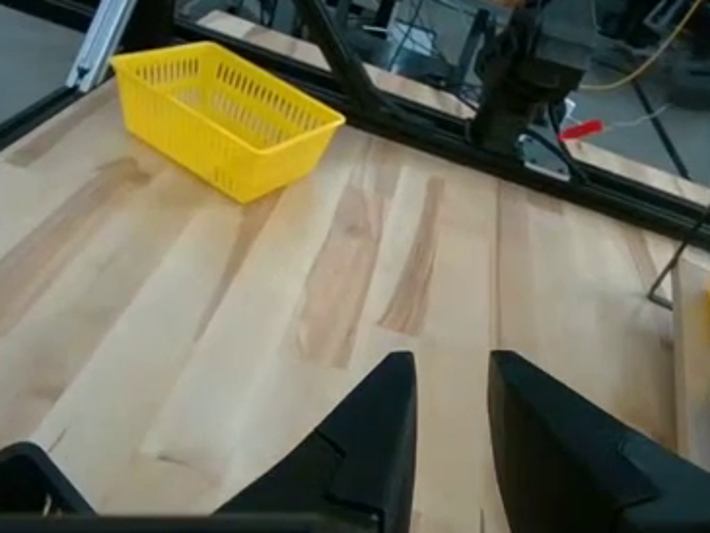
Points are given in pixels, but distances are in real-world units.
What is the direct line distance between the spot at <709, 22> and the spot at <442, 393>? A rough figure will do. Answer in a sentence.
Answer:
The spot at <442, 393> lies at a distance from the spot at <709, 22> of about 393cm.
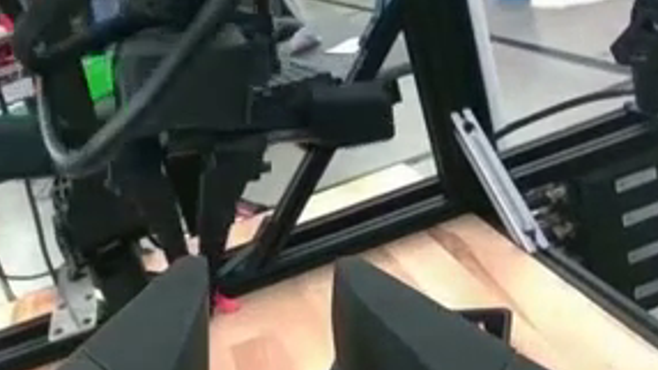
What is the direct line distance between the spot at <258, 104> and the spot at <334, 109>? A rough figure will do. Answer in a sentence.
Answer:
The spot at <334, 109> lies at a distance from the spot at <258, 104> of about 4cm.
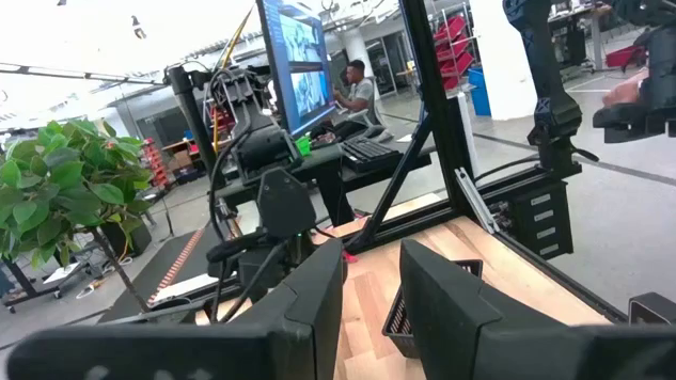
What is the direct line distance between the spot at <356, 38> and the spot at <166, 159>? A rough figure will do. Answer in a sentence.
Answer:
The spot at <166, 159> lies at a distance from the spot at <356, 38> of about 340cm.
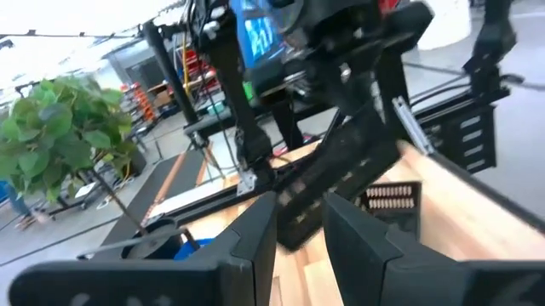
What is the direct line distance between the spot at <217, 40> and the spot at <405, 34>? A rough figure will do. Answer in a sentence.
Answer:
The spot at <405, 34> lies at a distance from the spot at <217, 40> of about 37cm.
